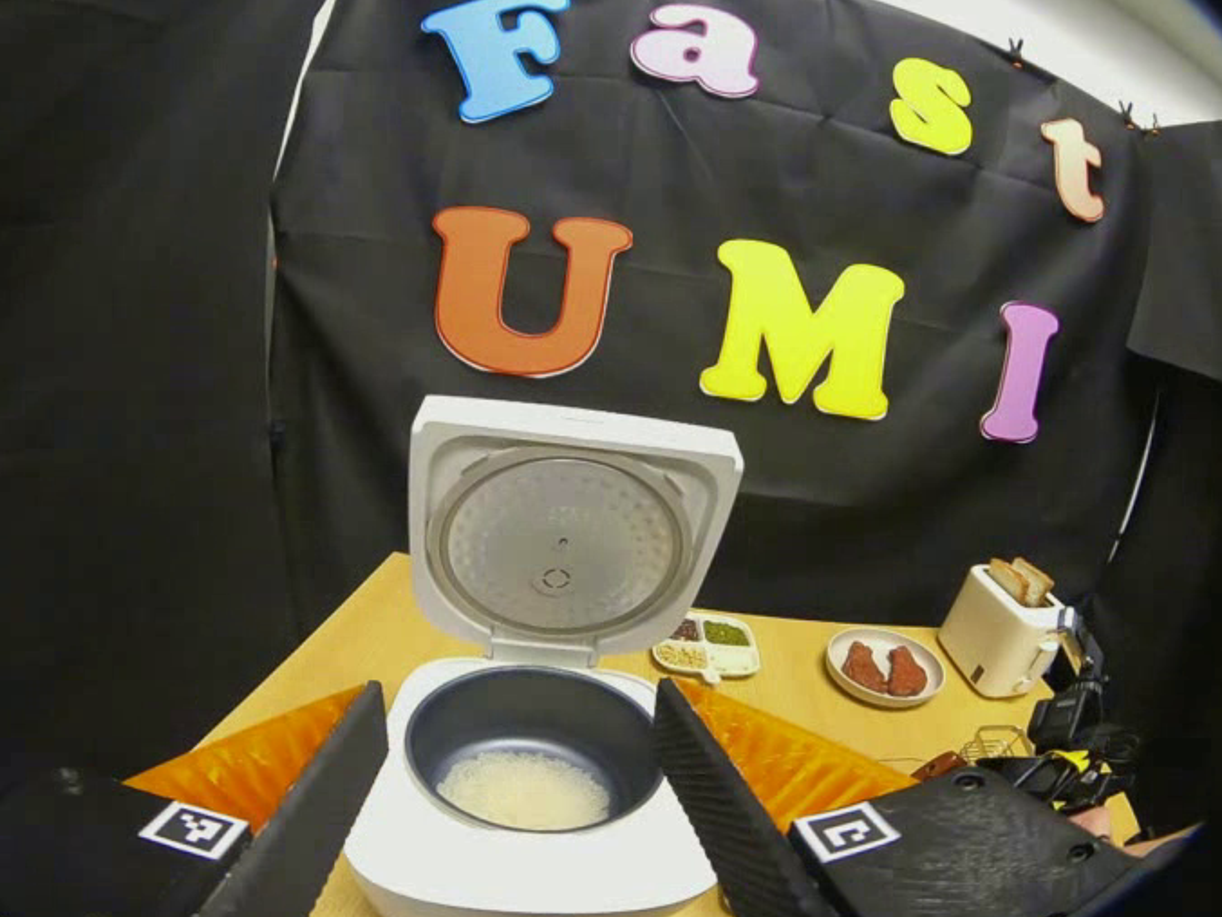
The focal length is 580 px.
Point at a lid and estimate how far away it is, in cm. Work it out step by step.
Position in the image: (566, 500)
Endpoints: (411, 519), (713, 553)
Apparent size = √((713 − 411)² + (553 − 519)²) = 304 px
True size ≈ 22.3 cm
Depth = focal length × true size ÷ apparent size = 580 × 22.3 ÷ 304 = 42.5 cm
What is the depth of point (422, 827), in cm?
26.9
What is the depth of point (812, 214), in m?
0.804
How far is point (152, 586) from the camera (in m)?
0.717
